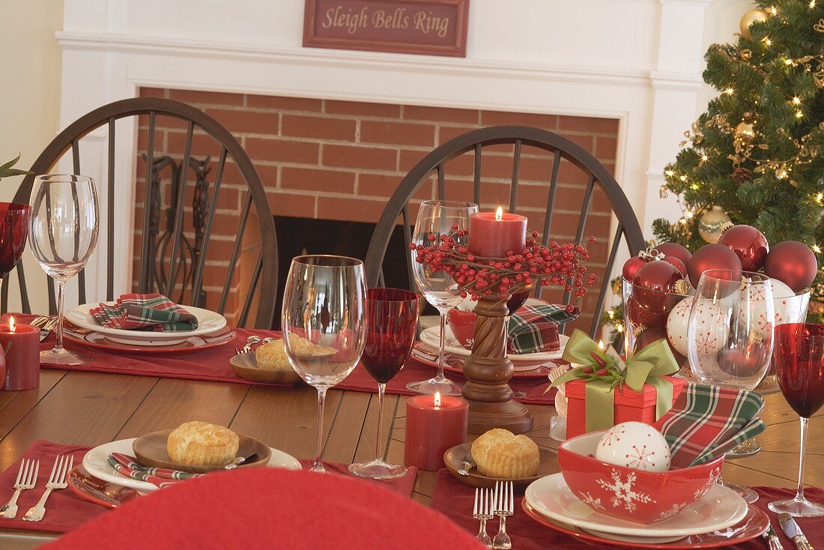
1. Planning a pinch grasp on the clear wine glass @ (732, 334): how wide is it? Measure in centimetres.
9.2 cm
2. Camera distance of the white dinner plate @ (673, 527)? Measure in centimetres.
135.8 cm
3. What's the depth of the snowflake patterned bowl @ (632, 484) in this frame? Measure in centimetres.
133.0 cm
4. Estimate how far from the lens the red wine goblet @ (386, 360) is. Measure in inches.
61.0 in
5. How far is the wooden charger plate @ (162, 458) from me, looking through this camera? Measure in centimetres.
145.6 cm
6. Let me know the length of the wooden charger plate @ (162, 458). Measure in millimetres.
142 mm
